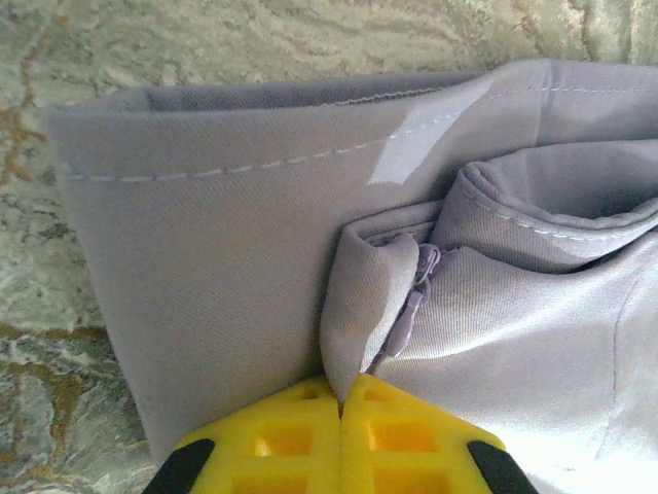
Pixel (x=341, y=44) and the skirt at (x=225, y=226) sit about 4.0 centimetres from each other.
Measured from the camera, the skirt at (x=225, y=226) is 6.2 centimetres away.
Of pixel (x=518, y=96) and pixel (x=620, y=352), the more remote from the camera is pixel (x=620, y=352).
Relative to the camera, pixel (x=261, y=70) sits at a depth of 6.8 centimetres.
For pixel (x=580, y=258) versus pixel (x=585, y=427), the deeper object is pixel (x=585, y=427).
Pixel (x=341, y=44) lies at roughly 7.3 centimetres from the camera.
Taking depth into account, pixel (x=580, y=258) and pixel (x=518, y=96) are 4.0 centimetres apart.
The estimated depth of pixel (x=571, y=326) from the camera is 11.4 centimetres.
